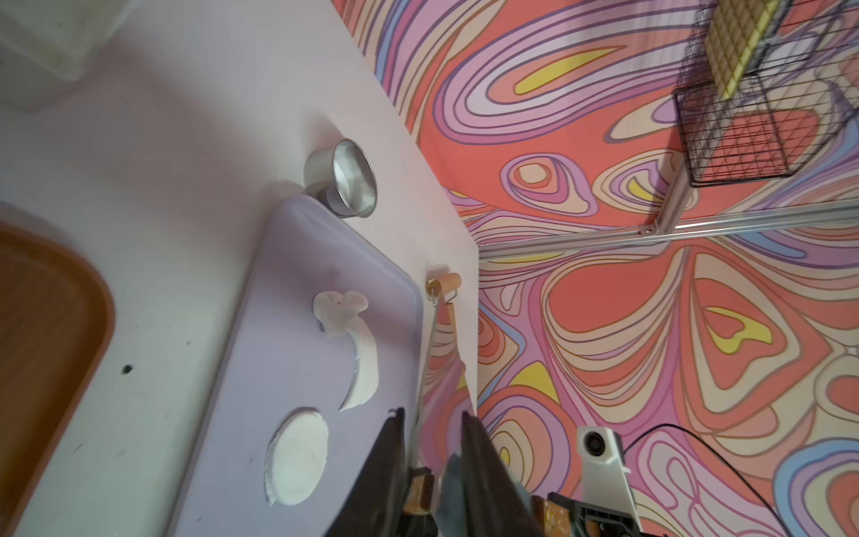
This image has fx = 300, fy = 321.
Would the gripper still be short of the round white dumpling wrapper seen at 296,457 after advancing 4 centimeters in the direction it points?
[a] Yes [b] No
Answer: [a]
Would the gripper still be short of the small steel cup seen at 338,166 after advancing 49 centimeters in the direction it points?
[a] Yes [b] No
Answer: [b]
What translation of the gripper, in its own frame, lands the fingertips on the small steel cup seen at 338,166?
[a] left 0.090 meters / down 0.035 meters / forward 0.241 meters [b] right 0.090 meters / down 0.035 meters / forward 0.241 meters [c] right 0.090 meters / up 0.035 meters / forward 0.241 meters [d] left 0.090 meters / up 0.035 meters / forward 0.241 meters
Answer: [d]
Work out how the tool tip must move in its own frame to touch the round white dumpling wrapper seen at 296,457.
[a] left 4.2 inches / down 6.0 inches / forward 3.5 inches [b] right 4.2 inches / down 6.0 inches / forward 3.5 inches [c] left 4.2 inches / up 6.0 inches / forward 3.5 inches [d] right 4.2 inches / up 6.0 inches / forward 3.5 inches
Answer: [a]
